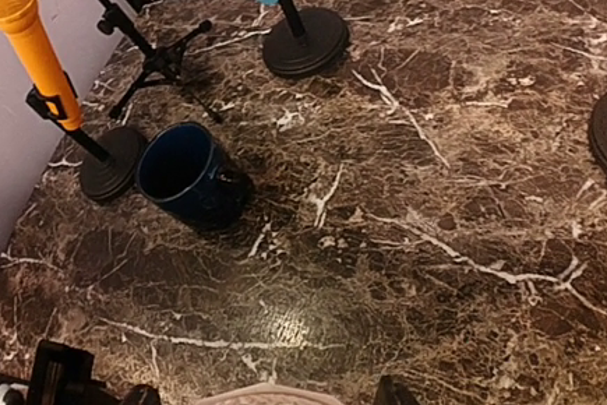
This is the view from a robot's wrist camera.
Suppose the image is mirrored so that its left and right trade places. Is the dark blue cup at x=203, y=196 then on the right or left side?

Right

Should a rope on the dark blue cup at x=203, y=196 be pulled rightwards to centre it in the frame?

Yes

